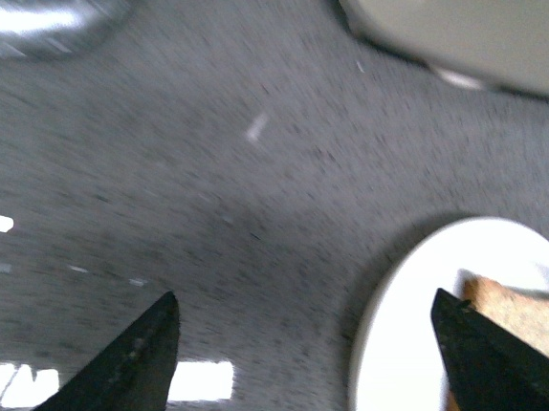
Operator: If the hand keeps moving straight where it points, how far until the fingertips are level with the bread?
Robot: About 9.7 centimeters.
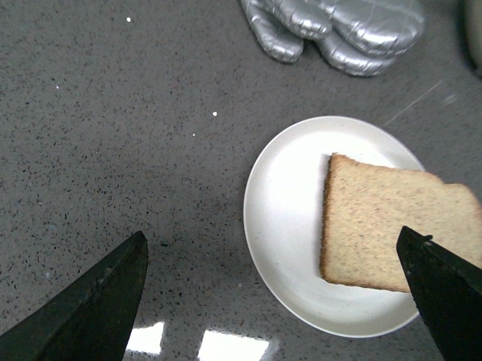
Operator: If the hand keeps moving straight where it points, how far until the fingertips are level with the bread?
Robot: About 13.9 centimeters.
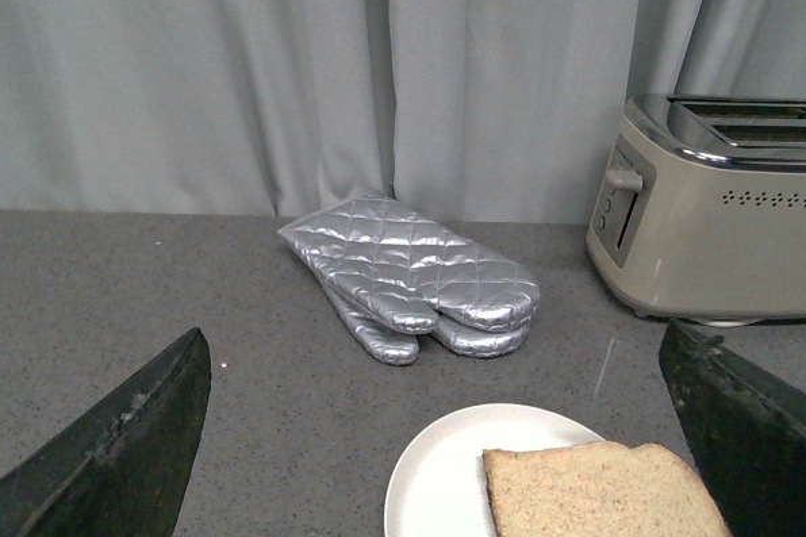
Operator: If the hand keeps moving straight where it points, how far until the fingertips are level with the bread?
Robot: About 14.4 centimeters.
